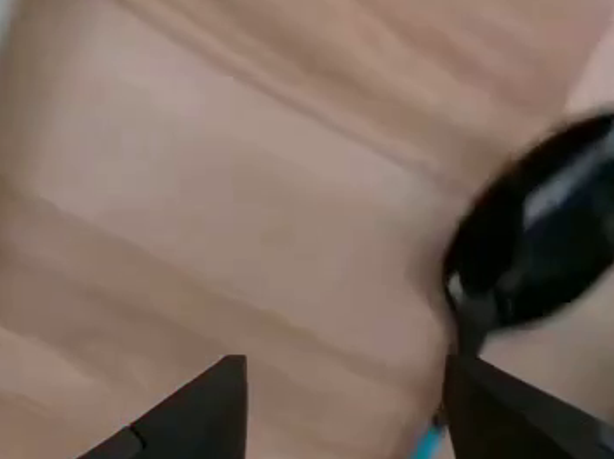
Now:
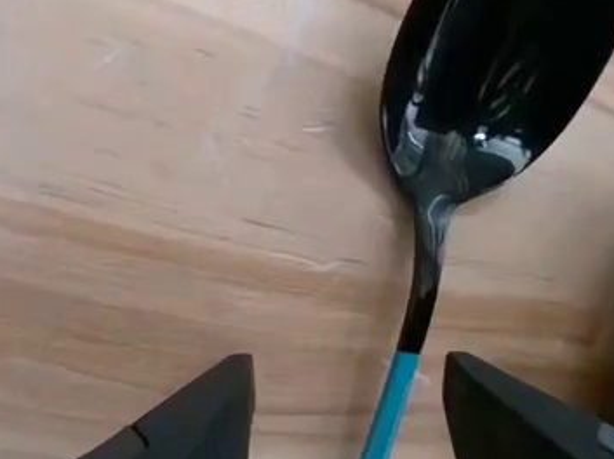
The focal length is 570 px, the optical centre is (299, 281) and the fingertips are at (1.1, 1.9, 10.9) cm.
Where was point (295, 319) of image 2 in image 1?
[357, 389]
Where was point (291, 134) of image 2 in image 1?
[379, 269]
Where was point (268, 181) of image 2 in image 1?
[358, 296]
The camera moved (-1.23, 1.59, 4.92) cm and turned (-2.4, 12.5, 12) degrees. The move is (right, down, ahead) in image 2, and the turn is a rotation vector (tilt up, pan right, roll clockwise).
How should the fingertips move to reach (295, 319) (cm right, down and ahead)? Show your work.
In image 1: (357, 389)
Lens distortion: small
With the camera's turn undone = (357, 389) rotated by (2.4, -12.5, -12) degrees = (252, 363)
Parallax in y = 363 - 319 = 44 px
Pixels from centre = 363 - 281 = 82 px
Depth = (focal length * move down - pixels from centre * move ahead) / parallax = (570 * 1.59 - 82 * 4.92) / 44 = (906.3 - 403.44) / 44 = 502.86 / 44 = 11.4 cm
Right of the camera = (x - centre x) * depth / focal length = (295 - 299) * 11.4 / 570 = -0.1 cm
Down from the camera = (y - centre y) * depth / focal length = (319 - 281) * 11.4 / 570 = 0.8 cm
From the fingertips = (right, down, depth) - fingertips = (-0.1, 0.8, 11.4) - (1.1, 1.9, 10.9) = (-1.2, -1.1, 0.5) cm
Between the fingers? maybe
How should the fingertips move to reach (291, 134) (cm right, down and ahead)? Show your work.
In image 1: (379, 269)
Lens distortion: small
With the camera's turn undone = (379, 269) rotated by (2.4, -12.5, -12) degrees = (248, 242)
Parallax in y = 242 - 134 = 108 px
Pixels from centre = 242 - 281 = -39 px
Depth = (focal length * move down - pixels from centre * move ahead) / parallax = (570 * 1.59 - (-39) * 4.92) / 108 = (906.3 - (-191.88)) / 108 = 1098.18 / 108 = 10.2 cm
Right of the camera = (x - centre x) * depth / focal length = (291 - 299) * 10.2 / 570 = -0.1 cm
Down from the camera = (y - centre y) * depth / focal length = (134 - 281) * 10.2 / 570 = -2.6 cm
From the fingertips = (right, down, depth) - fingertips = (-0.1, -2.6, 10.2) - (1.1, 1.9, 10.9) = (-1.2, -4.5, -0.7) cm
Between the fingers? no
